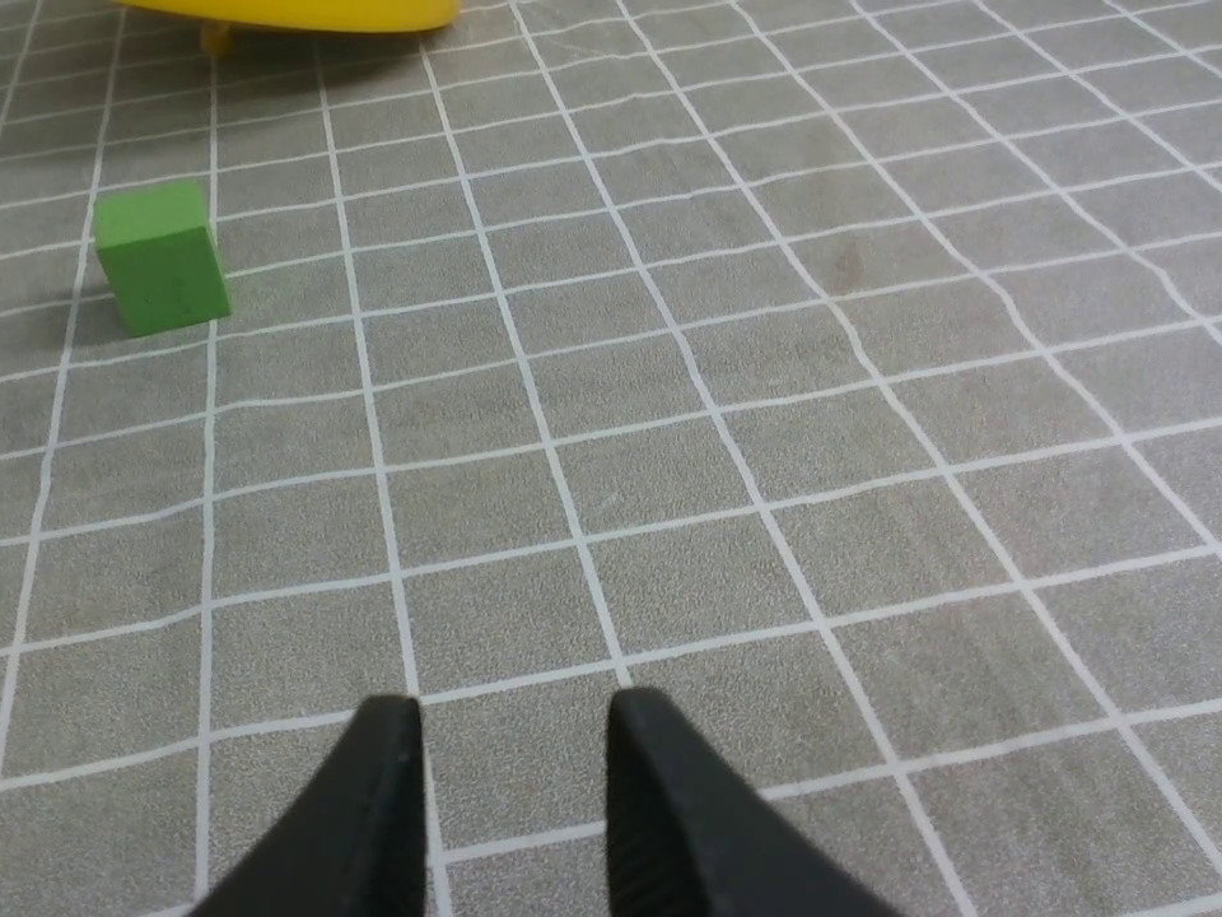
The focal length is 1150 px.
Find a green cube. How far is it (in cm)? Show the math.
Location: (153, 240)
Edges: (141, 189), (175, 327)
Size in the image = sqrt((175 - 141)**2 + (327 - 189)**2) = 142 px
Real size ~ 4.8 cm
Depth = focal length * real size / size in the image = 1150 * 4.8 / 142 = 38.9 cm
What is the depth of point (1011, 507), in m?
0.29
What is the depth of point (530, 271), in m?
0.40
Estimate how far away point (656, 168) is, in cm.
44.3
